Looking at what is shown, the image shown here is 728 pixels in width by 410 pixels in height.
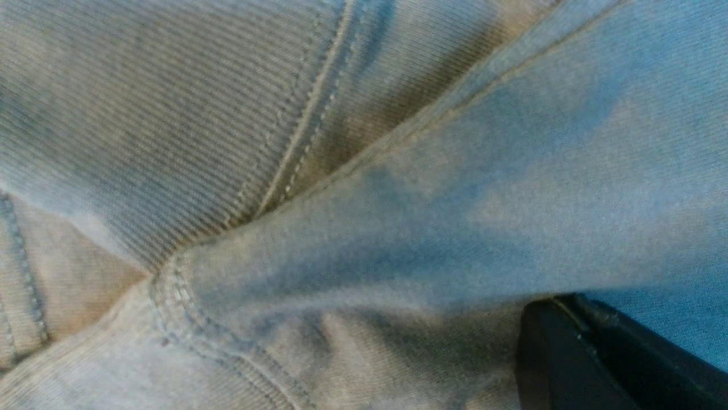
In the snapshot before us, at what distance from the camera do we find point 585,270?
0.349 feet

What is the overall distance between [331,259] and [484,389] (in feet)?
0.165

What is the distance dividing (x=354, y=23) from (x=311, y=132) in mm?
21

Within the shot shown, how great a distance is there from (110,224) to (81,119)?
2.0 centimetres

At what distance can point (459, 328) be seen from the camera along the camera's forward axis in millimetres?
110

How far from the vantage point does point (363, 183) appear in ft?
0.310

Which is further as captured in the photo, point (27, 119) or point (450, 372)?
point (450, 372)

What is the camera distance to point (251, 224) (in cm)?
9.7

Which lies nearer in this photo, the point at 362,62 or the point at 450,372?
the point at 362,62

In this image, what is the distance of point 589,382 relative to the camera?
0.284ft

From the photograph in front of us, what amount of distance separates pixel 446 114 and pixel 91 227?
0.231 ft

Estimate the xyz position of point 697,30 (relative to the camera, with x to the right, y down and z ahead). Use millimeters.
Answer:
(61, -33, 95)

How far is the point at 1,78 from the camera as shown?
0.088 metres

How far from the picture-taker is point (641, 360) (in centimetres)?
9.1

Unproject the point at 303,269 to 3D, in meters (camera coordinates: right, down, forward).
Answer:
(-0.012, 0.011, 0.095)

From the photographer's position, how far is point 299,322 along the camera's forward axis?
0.338ft

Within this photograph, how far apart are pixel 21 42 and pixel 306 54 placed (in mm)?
47

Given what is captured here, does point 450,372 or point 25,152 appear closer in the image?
point 25,152

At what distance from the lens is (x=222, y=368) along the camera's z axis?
4.05 inches

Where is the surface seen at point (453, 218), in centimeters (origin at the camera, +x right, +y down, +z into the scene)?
(1.7, 0.1, 9.8)

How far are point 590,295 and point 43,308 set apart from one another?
11.3cm
